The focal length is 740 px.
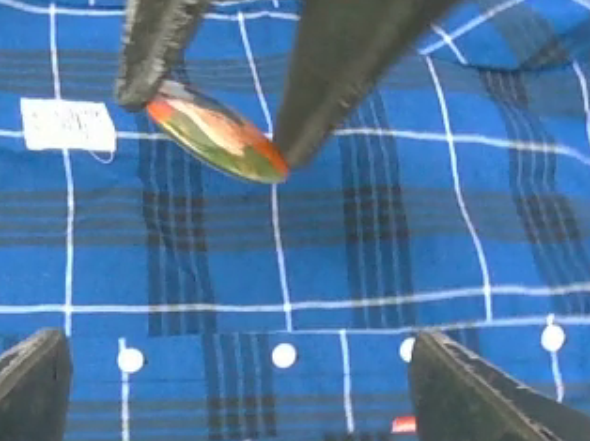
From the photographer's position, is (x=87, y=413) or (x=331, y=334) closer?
(x=87, y=413)

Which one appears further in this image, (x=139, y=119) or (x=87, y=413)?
(x=139, y=119)

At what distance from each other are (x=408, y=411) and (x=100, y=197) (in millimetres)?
214

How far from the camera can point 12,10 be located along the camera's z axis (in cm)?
45.1

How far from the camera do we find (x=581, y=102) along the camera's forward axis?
0.548 m

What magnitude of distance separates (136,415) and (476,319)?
205mm

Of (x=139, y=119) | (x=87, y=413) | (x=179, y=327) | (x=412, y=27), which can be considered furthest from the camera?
(x=139, y=119)

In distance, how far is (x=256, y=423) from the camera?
0.395 meters

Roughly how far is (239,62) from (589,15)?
0.260 m

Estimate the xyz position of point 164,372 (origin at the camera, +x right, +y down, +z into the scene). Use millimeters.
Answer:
(-70, 82, 389)

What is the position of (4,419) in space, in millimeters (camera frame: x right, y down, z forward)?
(-43, 30, 106)

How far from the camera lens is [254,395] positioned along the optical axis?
40.0 centimetres

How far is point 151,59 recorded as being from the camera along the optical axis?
0.172 m

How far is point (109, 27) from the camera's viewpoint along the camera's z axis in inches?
18.45

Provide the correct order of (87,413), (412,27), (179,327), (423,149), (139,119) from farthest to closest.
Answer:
1. (423,149)
2. (139,119)
3. (179,327)
4. (87,413)
5. (412,27)

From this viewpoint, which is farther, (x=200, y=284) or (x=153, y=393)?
(x=200, y=284)

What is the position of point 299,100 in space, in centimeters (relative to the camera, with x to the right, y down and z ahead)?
(0.1, -3.2, 20.1)

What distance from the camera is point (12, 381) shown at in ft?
0.364

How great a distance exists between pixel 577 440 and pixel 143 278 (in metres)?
0.337

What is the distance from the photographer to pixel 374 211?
0.448 metres

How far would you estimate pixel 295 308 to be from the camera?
428mm

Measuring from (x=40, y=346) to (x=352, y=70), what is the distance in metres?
0.104

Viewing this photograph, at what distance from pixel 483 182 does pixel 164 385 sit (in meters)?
0.243
